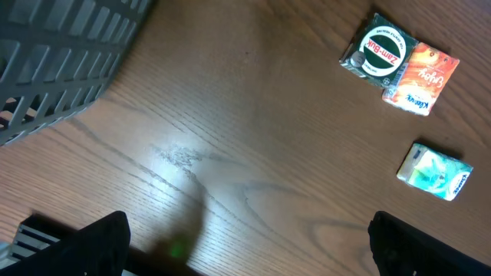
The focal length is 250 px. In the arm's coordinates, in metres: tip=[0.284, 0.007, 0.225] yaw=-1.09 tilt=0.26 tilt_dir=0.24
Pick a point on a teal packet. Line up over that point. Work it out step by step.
Teal packet: at (432, 172)
Where the gripper would land: (235, 127)
Gap right in the image ≈ 0.253 m
Gap up in the image ≈ -0.052 m
Image right, in the arm's axes = (cos(yaw), sin(yaw)) = (cos(-1.09), sin(-1.09)) = (0.462, -0.887)
Image up, in the arm's axes = (-sin(yaw), cos(yaw)) = (0.887, 0.462)
Move = gap right · image right + gap up · image up = 0.253 · (0.462, -0.887) + (-0.052) · (0.887, 0.462) = (0.071, -0.248) m
New position = tip + move = (0.284, 0.007) + (0.071, -0.248) = (0.355, -0.241) m
Length of the move = √(0.071² + (-0.248)²) = 0.258 m
Lined up to begin with (within 0.02 m)? 0.258 ≥ 0.02, so no
